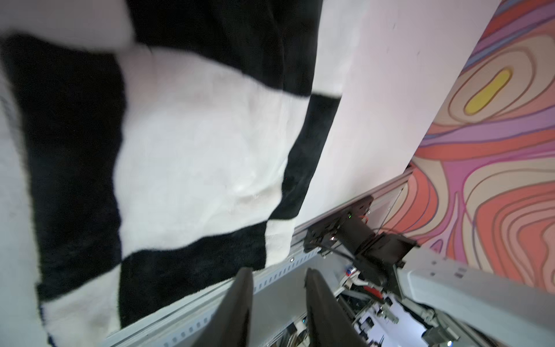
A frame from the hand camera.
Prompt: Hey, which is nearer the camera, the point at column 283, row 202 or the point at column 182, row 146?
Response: point at column 182, row 146

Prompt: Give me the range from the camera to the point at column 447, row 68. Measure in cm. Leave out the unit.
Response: 34.0

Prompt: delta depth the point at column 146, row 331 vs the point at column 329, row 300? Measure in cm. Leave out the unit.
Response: 16.4

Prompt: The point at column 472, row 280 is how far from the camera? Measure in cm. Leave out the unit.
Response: 23.3

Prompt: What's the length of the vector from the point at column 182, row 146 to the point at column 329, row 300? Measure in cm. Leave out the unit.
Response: 12.0

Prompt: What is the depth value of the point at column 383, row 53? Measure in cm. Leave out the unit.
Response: 22.3

